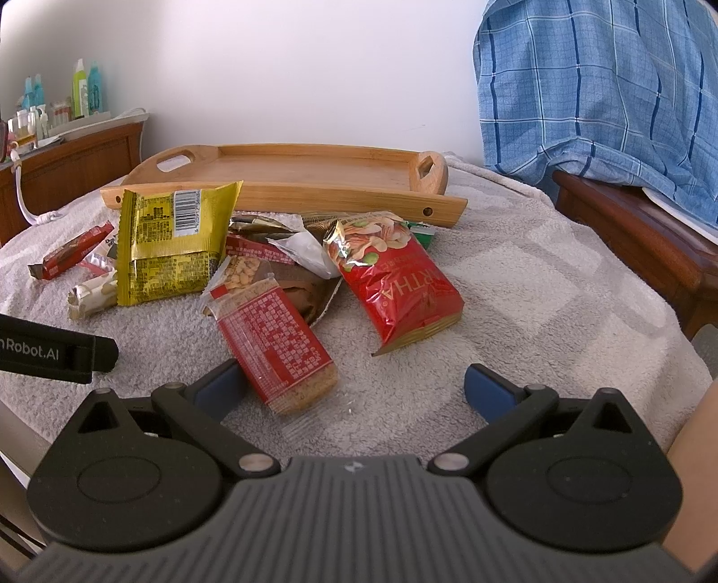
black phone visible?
no

Distance between the red biscuit packet near 276,345 and point 127,369 please
Use m.
0.087 m

Along the viewing direction, how far away is point 623,191? Use m.
0.453 m

Which is nearer to the camera, would you say: the big yellow packet or point 352,159?
the big yellow packet

Where in the image can you see a bare wooden tray?
314,173

